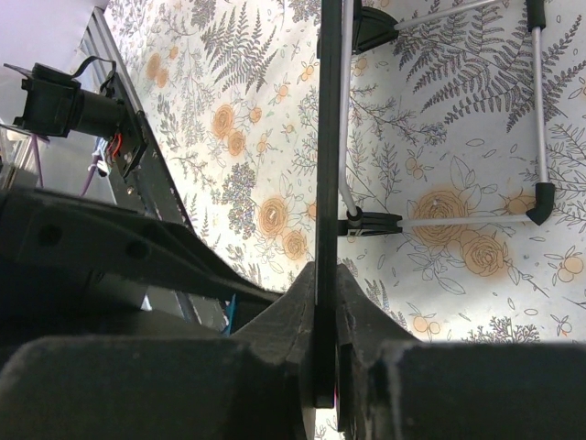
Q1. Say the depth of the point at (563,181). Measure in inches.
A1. Approximately 8.8in.

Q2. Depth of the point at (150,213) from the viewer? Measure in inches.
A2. I'd estimate 21.8in.

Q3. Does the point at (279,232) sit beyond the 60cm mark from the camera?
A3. No.

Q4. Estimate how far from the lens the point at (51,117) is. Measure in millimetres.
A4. Somewhere near 555mm.

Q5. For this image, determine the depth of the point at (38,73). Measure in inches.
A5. Its depth is about 21.3in.

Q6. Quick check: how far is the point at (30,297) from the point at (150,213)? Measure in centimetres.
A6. That's roughly 41.1cm.

